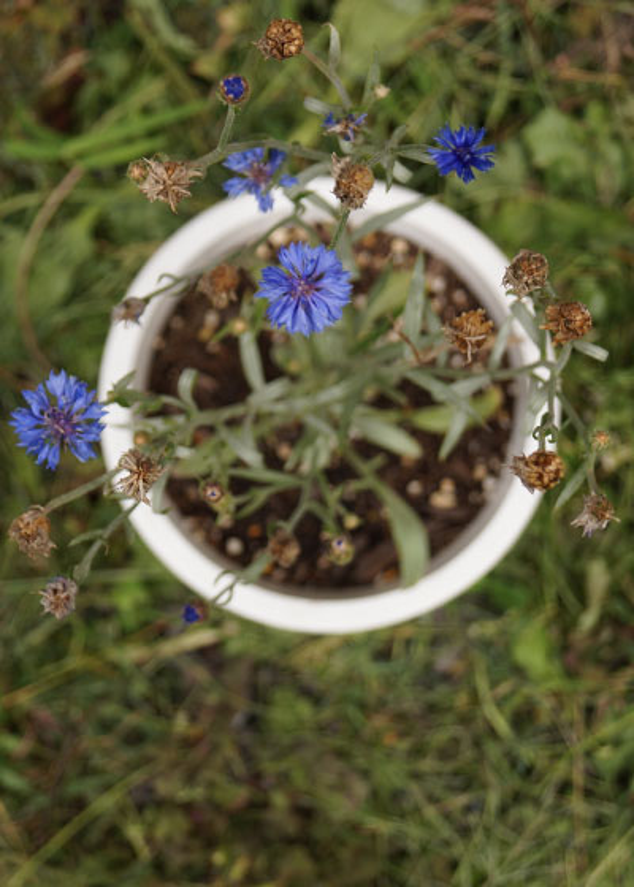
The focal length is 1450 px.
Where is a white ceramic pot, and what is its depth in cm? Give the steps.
Location: (339, 604)
Endpoints: (248, 195), (393, 623)
Span in the image = √((393 - 248)² + (623 - 195)²) = 452 px
True span ≈ 20.4 cm
Distance from the camera = focal length × true span / span in the image = 1450 × 20.4 / 452 = 65.4 cm
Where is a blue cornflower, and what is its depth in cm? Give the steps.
Location: (59, 420)
Endpoints: (27, 450), (94, 392)
Span in the image = √((94 - 27)² + (450 - 392)²) = 89 px
True span ≈ 3.2 cm
Distance from the camera = focal length × true span / span in the image = 1450 × 3.2 / 89 = 52.1 cm
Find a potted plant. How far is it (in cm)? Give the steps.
Location: (320, 385)
Endpoints: (64, 613), (492, 148)
Span in the image = √((492 - 64)² + (613 - 148)²) = 632 px
True span ≈ 28.1 cm
Distance from the camera = focal length × true span / span in the image = 1450 × 28.1 / 632 = 64.5 cm
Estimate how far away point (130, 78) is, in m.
0.805
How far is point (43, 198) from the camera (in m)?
0.798
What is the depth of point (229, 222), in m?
0.653
